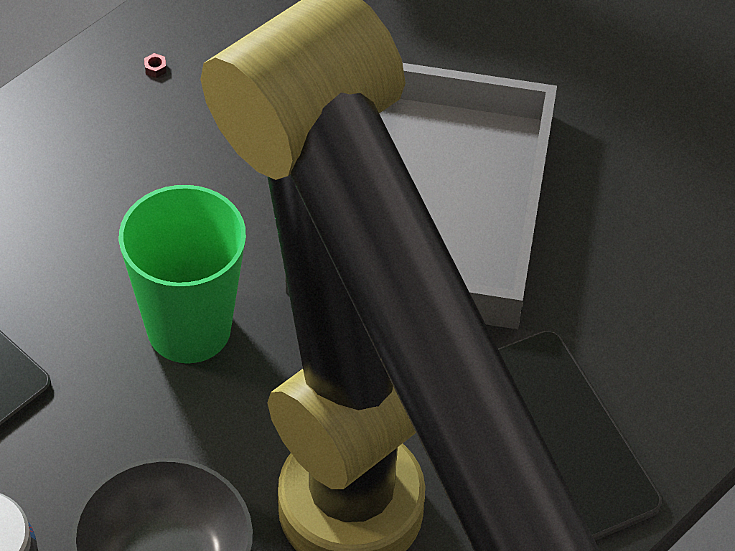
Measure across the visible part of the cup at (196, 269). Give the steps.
True size ≈ 7.8 cm
Edges: (134, 289), (242, 255)
Size in pixels = √((242 - 134)² + (289 - 255)²) = 113 px
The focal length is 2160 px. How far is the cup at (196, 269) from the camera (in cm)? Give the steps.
Distance from the camera = focal length × true size / size in pixels = 2160 × 7.8 / 113 = 149.1 cm
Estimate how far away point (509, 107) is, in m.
1.647
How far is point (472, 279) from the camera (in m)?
1.563
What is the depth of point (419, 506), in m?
1.418
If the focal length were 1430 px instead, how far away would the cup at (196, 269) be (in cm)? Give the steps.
Distance from the camera = focal length × true size / size in pixels = 1430 × 7.8 / 113 = 98.7 cm
